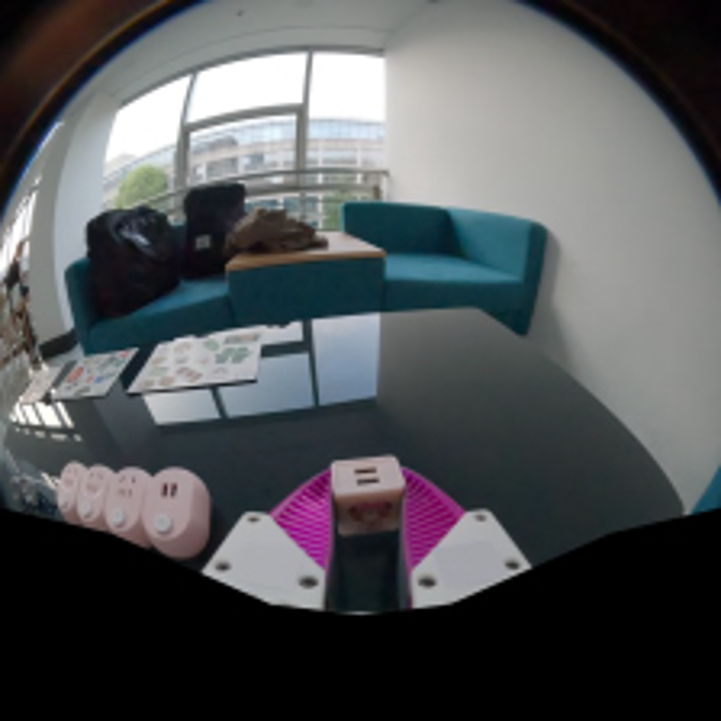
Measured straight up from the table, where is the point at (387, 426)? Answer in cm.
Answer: 0.0
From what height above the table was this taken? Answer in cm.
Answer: 19.4
